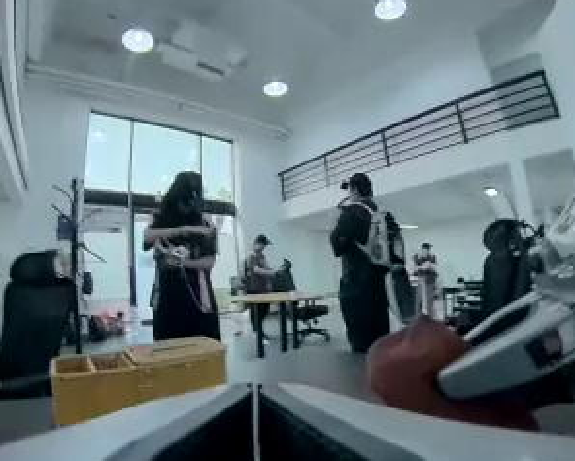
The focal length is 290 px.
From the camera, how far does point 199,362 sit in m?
0.474

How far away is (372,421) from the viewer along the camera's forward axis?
7.8 centimetres

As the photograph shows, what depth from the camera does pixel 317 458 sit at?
7.5cm

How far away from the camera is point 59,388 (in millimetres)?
315

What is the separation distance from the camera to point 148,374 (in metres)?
0.410

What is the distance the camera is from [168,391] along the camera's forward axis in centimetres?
42.6
